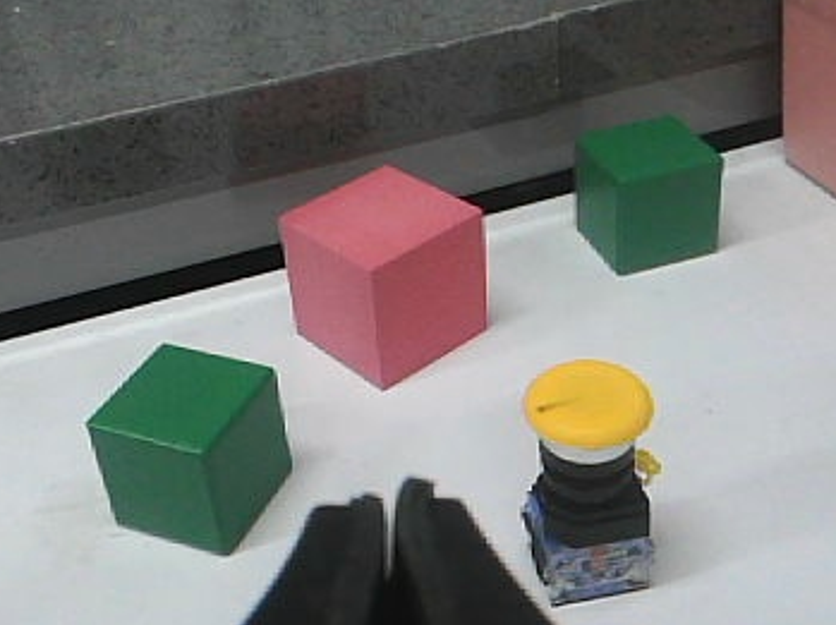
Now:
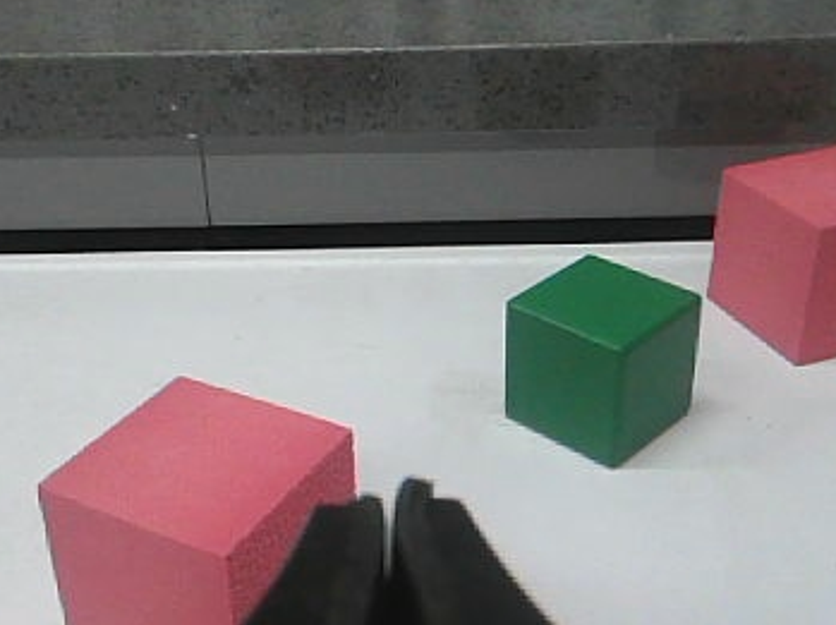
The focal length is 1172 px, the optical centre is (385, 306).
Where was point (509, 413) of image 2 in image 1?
[118, 522]
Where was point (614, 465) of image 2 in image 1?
[228, 552]
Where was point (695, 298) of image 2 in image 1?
[269, 369]
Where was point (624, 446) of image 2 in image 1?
[231, 532]
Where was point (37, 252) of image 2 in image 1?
out of view
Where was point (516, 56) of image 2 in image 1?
[50, 140]
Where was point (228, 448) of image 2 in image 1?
out of view
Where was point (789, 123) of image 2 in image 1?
[335, 148]
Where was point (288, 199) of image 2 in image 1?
out of view
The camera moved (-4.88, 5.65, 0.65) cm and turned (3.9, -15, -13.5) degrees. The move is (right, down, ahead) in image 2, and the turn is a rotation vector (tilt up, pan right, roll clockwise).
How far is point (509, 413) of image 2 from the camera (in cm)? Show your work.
Match in image 1: (118, 522)
Lens distortion: small
With the camera's turn undone = (118, 522) rotated by (-3.9, 15, 13.5) degrees = (374, 566)
Shift in y = 566 − 413 = 153 px
Pixels from centre = 566 − 306 = 260 px
Depth = (focal length × move down − pixels from centre × move ahead) / shift = (1172 × 5.65 − 260 × 0.65) / 153 = (6621.8 − 169) / 153 = 6452.8 / 153 = 42.2 cm
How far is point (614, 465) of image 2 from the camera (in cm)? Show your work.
Match in image 1: (228, 552)
Lens distortion: small
With the camera's turn undone = (228, 552) rotated by (-3.9, 15, 13.5) degrees = (470, 626)
Shift in y = 626 − 465 = 161 px
Pixels from centre = 626 − 306 = 320 px
Depth = (focal length × move down − pixels from centre × move ahead) / shift = (1172 × 5.65 − 320 × 0.65) / 161 = (6621.8 − 208) / 161 = 6413.8 / 161 = 39.8 cm
